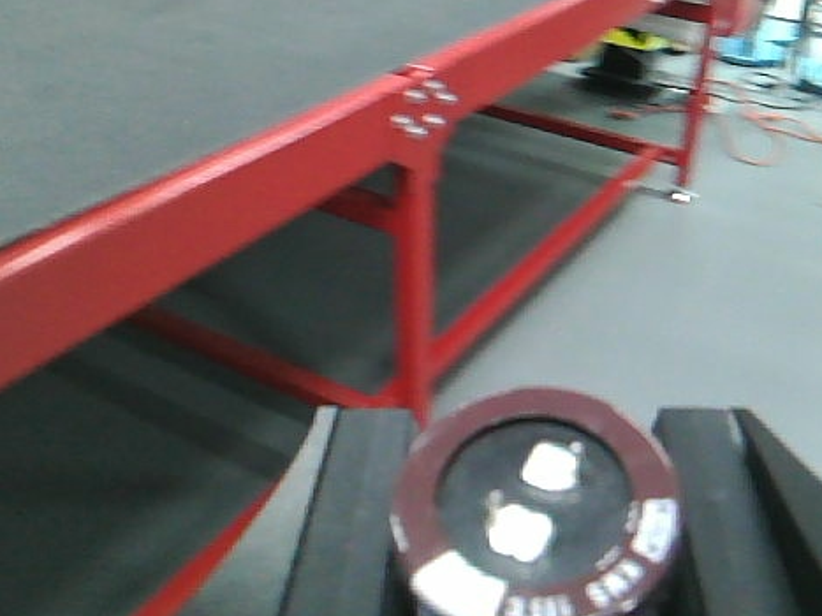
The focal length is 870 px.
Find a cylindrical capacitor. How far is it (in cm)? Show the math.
Pixel: (535, 502)
Opposite edges: (395, 537), (678, 537)
Size in the image = 678 - 395 = 283 px
True size ≈ 3.0 cm
Distance = focal length × true size / size in the image = 870 × 3.0 / 283 = 9.2 cm
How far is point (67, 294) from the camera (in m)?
0.701
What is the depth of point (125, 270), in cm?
74.4
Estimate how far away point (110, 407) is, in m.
1.700
